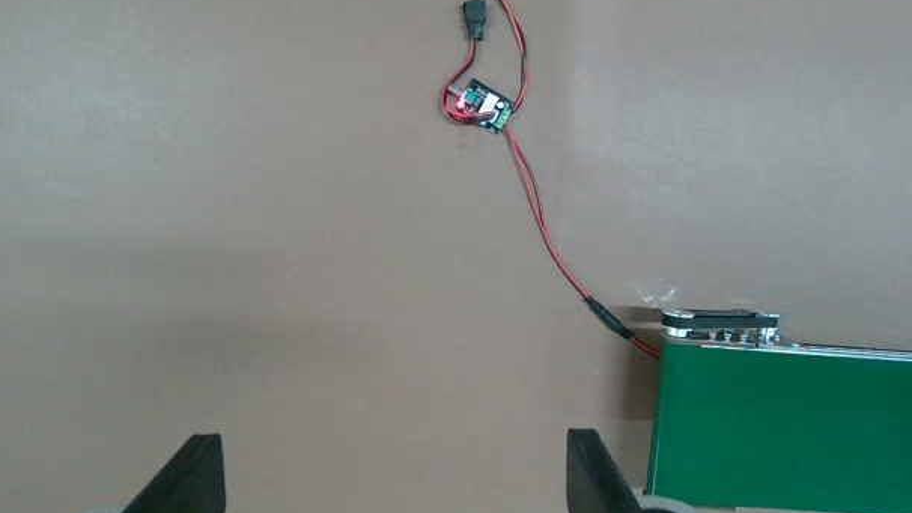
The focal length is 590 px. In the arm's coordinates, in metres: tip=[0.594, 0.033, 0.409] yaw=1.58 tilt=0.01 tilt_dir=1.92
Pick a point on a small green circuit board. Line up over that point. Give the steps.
Small green circuit board: at (485, 101)
Spot straight below the gripper: (420, 252)
Offset right in the image ≈ 0.065 m
Offset up in the image ≈ 0.145 m
Image right, in the arm's axes = (cos(yaw), sin(yaw)) = (cos(1.58), sin(1.58)) = (-0.009, 1.000)
Image up, in the arm's axes = (-sin(yaw), cos(yaw)) = (-1.000, -0.009)
Move = offset right · image right + offset up · image up = 0.065 · (-0.009, 1.000) + 0.145 · (-1.000, -0.009) = (-0.146, 0.064) m
Goal = tip + move = (0.594, 0.033) + (-0.146, 0.064) = (0.448, 0.097) m
Distance to move = √((-0.146)² + 0.064²) = 0.159 m
Lined up already (within 0.02 m)? 0.159 ≥ 0.02, so no
